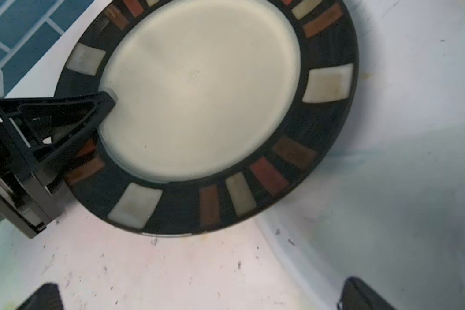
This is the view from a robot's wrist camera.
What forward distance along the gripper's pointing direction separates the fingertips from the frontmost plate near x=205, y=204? Estimated 0.078 m.
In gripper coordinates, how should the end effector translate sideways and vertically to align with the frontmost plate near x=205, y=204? Shift 0.007 m right and 0.033 m down.
